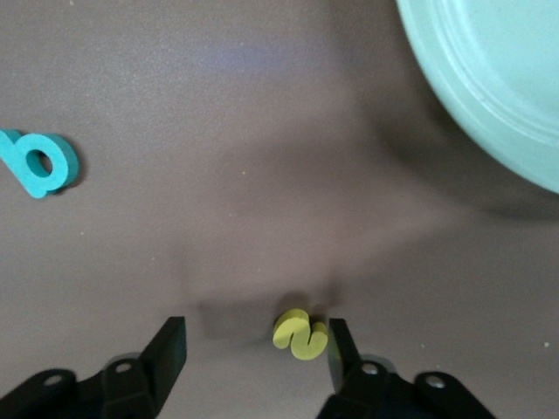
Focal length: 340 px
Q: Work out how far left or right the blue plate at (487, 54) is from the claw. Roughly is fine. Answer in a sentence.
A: The side-to-side move that centers the gripper on the blue plate at (487, 54) is 3 inches to the right.
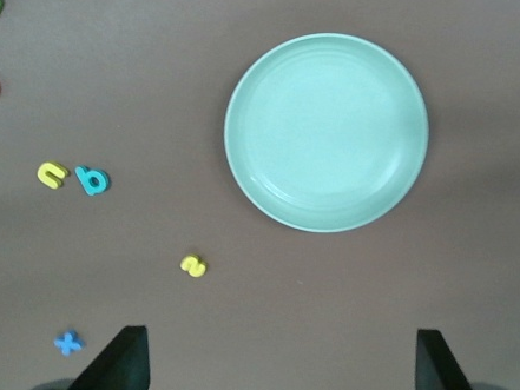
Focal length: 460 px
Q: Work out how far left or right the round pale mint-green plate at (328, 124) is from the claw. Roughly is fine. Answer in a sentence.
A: The side-to-side move that centers the gripper on the round pale mint-green plate at (328, 124) is 1 inch to the right.
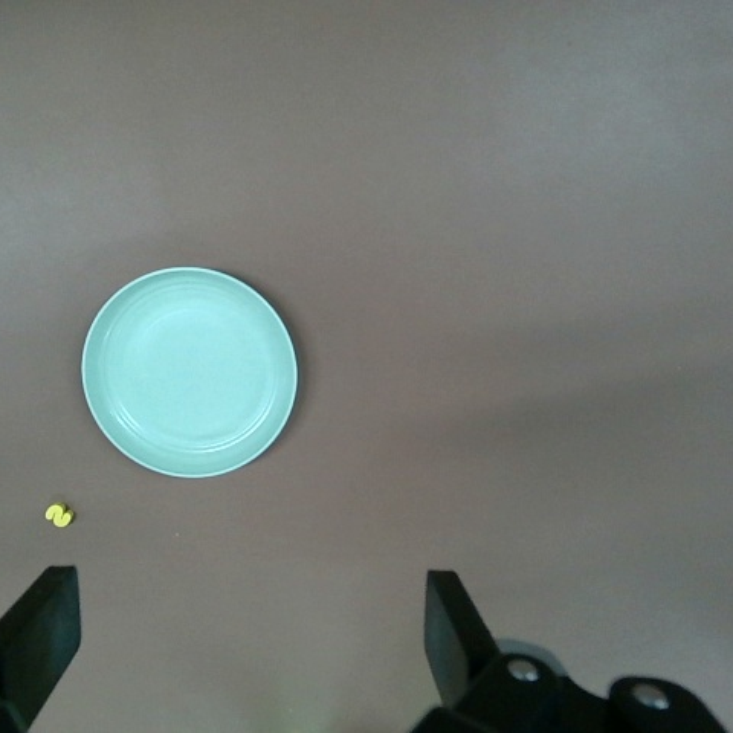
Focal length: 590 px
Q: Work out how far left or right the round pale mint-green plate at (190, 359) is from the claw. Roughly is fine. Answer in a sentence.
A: The side-to-side move that centers the gripper on the round pale mint-green plate at (190, 359) is 3 inches to the left.
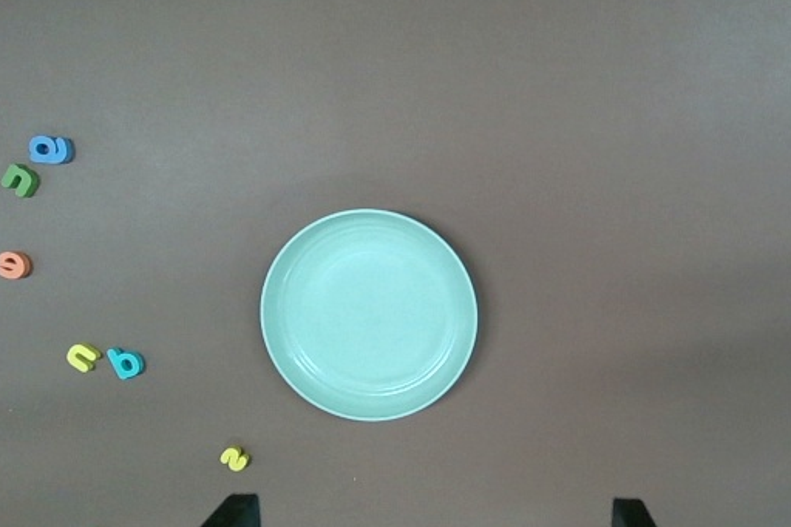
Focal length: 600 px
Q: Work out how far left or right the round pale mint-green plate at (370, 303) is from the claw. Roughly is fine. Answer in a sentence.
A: The side-to-side move that centers the gripper on the round pale mint-green plate at (370, 303) is 4 inches to the left.
